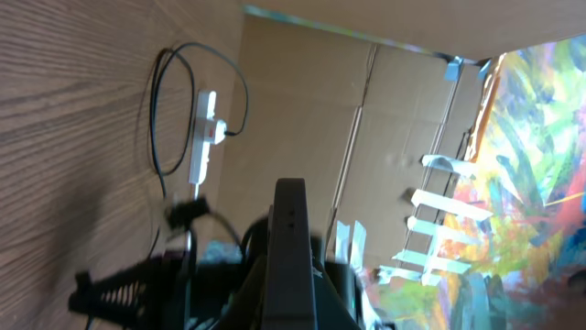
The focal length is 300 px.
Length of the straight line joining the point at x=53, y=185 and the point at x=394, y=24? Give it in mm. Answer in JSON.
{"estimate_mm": 819}
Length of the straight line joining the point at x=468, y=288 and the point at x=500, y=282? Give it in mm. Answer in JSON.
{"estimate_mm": 130}
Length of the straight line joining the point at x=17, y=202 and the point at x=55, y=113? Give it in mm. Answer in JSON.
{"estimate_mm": 73}
